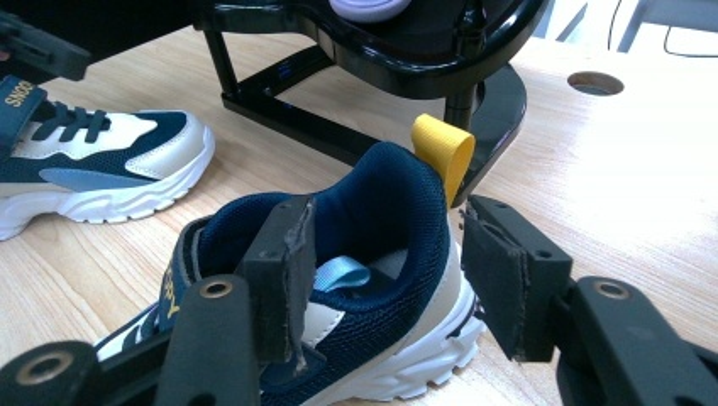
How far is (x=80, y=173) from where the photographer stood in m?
0.245

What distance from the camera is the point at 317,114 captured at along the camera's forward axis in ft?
1.164

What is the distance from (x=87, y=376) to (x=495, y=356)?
7.02 inches

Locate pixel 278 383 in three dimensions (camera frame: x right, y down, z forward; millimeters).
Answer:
(-25, 57, 116)

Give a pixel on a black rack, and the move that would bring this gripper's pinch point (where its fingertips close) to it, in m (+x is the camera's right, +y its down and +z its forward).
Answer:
[339, 144], offset (-0.023, -0.056, 0.187)

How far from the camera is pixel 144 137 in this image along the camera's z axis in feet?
0.859

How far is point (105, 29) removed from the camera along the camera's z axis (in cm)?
50.9

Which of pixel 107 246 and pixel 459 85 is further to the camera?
pixel 107 246

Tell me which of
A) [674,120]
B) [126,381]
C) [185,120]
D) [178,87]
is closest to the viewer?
[126,381]

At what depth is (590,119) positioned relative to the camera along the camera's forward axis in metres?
0.318

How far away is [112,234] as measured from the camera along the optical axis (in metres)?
0.263

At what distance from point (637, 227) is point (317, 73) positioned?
0.327 m

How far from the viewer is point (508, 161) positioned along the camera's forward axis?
0.287 metres

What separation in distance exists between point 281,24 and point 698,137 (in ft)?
1.099

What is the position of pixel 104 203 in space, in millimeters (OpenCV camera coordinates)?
(-180, 0, 260)

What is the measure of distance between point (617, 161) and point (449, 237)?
0.718 ft

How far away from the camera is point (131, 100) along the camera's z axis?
40.2cm

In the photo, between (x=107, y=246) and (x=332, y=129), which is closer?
(x=107, y=246)
